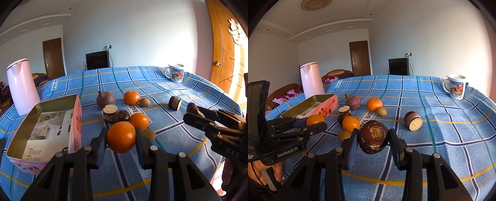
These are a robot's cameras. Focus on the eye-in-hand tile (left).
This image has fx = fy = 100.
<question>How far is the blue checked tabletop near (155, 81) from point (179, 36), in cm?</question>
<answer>95.8 centimetres</answer>
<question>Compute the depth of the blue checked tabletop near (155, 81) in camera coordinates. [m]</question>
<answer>0.469 metres</answer>
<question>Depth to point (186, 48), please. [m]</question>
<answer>0.862 metres</answer>
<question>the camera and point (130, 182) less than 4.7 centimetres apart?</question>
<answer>no</answer>
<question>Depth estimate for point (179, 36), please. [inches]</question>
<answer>33.2 inches</answer>
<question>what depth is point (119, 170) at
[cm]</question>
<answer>11.0 centimetres</answer>
